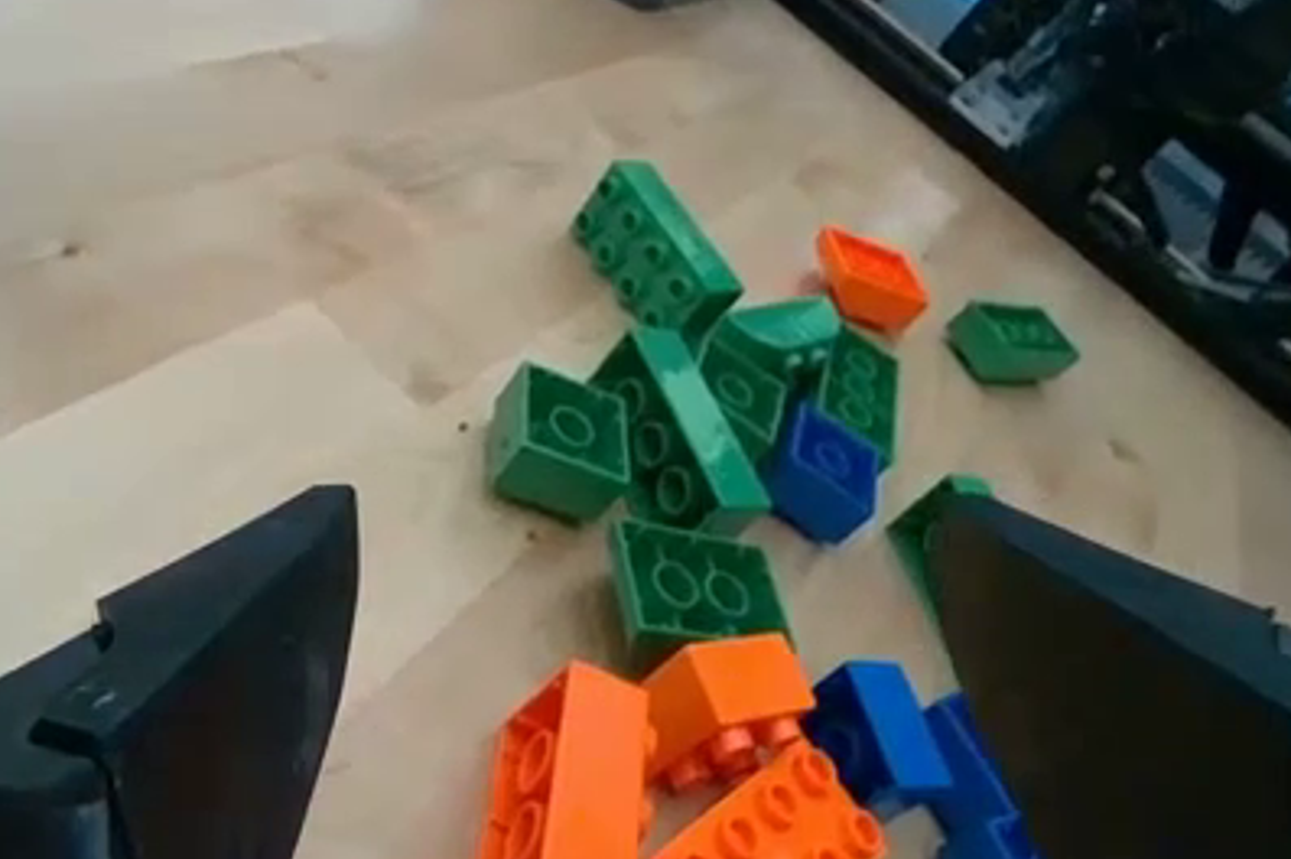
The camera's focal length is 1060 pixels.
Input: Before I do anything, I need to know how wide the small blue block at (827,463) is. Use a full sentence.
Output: The estimated width of the small blue block at (827,463) is 0.04 metres.
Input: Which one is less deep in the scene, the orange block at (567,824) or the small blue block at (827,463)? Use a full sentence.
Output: The orange block at (567,824) and the small blue block at (827,463) differ in depth, and the closer of them is the orange block.
